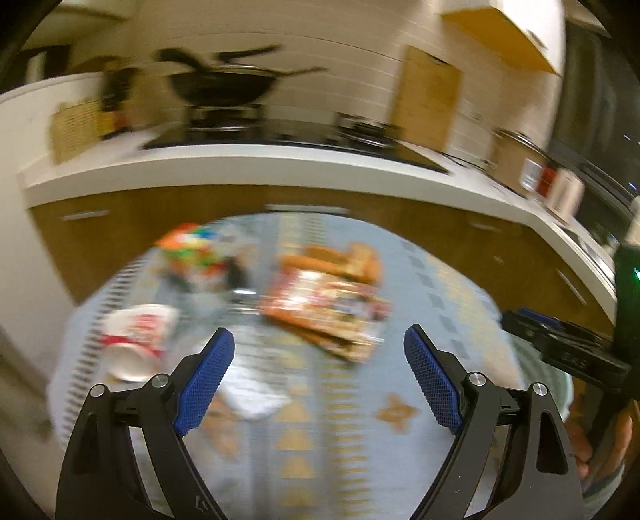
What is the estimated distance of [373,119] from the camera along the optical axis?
0.874 m

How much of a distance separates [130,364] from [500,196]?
860 millimetres

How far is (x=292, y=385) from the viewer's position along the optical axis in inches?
8.29

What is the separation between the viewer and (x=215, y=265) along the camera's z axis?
295mm

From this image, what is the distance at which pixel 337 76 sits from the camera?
735 millimetres

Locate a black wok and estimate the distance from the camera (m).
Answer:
(224, 86), 0.409 m

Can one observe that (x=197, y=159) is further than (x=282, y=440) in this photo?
Yes

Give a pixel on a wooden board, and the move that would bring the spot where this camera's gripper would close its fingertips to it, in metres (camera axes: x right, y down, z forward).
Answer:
[424, 100], offset (0.448, -0.740, 0.682)

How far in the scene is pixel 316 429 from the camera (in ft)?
0.594

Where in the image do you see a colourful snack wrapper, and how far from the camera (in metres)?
[328,308], 0.261 metres

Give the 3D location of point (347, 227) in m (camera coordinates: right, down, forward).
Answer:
(0.048, -0.066, 0.430)

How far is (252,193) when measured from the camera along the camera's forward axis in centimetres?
41.0

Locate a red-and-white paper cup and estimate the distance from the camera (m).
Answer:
(136, 340), 0.168 m

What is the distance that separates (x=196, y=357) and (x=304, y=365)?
16.3 cm

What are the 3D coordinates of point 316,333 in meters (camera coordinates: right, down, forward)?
(-0.004, 0.071, 0.250)

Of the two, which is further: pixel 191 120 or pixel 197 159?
pixel 191 120

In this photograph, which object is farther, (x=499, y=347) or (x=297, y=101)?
(x=297, y=101)

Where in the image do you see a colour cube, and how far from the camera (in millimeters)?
(192,248), 255 millimeters

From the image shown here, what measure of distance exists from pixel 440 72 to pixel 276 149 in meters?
0.928

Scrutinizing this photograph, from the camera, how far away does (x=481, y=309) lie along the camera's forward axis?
32.7cm

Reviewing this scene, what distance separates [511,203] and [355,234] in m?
0.542

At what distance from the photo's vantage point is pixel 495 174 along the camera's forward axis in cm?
77.1
